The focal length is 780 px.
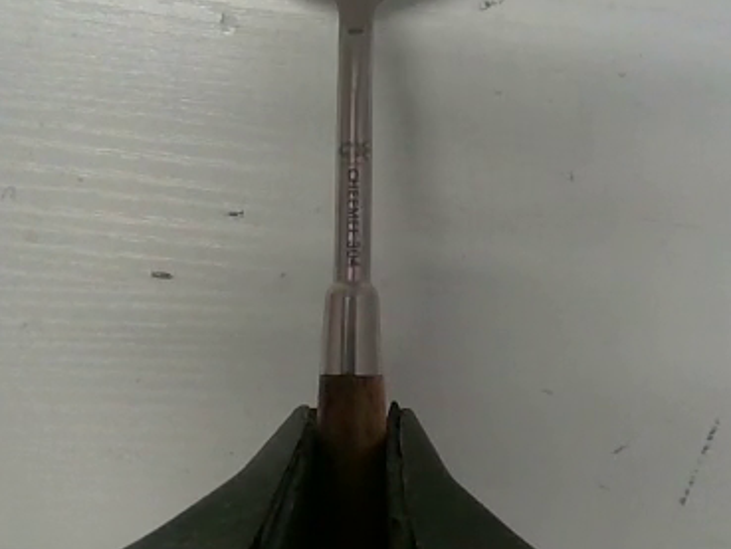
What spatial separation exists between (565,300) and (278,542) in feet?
0.38

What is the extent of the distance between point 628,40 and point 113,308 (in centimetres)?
12.6

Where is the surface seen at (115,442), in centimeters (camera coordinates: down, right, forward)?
(4.1, -6.1, 18.7)

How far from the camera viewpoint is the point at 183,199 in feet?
0.56

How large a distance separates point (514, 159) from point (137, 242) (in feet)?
0.28

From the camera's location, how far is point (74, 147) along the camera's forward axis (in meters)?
0.17

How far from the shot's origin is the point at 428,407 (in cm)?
18.8

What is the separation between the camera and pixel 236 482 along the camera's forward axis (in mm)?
104

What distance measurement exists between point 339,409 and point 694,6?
11.3 cm

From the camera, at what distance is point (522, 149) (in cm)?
17.0

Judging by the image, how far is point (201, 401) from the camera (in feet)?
0.61

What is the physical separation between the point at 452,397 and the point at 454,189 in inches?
2.01

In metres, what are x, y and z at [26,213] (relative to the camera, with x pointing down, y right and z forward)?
(-0.013, -0.072, 0.169)

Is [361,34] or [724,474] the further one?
[724,474]

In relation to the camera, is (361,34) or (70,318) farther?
(70,318)

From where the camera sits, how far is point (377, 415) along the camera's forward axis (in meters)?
0.12

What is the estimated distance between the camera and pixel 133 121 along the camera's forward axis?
6.48 inches

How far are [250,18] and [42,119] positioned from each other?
0.156ft

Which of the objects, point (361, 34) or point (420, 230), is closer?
point (361, 34)

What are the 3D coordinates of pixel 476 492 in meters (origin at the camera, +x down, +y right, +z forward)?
(0.056, 0.029, 0.197)

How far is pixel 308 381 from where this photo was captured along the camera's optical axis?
0.18 meters

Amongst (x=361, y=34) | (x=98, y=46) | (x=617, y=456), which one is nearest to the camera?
(x=361, y=34)

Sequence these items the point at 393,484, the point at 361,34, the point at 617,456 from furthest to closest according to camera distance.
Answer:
the point at 617,456 > the point at 361,34 > the point at 393,484
